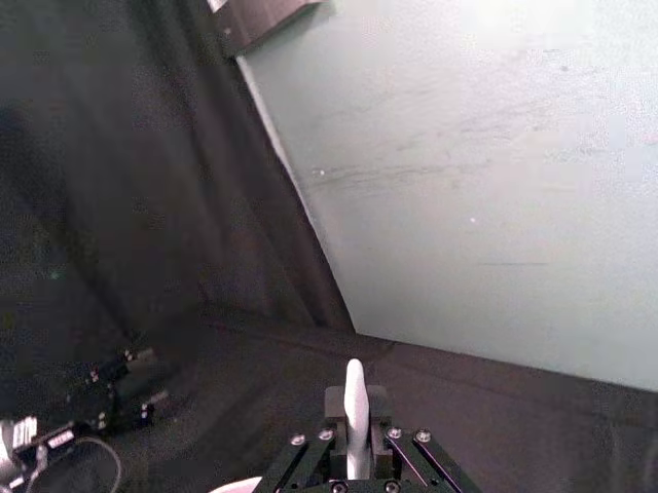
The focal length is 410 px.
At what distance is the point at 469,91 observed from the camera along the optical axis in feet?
2.066

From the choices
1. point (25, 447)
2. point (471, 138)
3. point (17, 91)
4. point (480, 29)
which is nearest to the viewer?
point (25, 447)

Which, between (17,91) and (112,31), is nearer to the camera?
(17,91)

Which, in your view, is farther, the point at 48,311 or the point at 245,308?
the point at 245,308

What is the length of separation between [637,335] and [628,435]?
0.414 metres

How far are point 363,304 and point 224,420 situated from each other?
22.72 inches

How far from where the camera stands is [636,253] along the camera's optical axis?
58.9 cm

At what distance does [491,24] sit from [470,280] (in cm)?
45.3

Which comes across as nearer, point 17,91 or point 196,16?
point 17,91

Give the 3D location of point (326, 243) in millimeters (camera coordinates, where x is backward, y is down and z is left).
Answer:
(-1035, -8, 5)

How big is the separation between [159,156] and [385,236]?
521mm

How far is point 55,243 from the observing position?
0.795 m

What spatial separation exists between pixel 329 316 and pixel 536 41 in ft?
2.482

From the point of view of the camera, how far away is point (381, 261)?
0.936m

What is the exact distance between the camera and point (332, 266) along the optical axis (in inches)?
41.81

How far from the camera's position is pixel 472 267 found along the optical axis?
78.6 cm

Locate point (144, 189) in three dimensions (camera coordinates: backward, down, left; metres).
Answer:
(-0.876, -0.125, 0.399)

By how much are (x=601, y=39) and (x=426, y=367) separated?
0.459 metres

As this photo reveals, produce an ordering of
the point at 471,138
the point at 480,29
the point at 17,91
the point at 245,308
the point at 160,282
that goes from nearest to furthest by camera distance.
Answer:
the point at 480,29 < the point at 471,138 < the point at 17,91 < the point at 160,282 < the point at 245,308

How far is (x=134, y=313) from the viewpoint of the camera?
90.4 cm

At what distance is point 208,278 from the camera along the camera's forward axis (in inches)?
38.57

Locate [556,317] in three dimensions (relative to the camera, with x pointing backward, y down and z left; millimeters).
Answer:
(-722, 127, -410)

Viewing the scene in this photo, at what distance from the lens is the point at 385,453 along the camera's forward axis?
0.128 metres
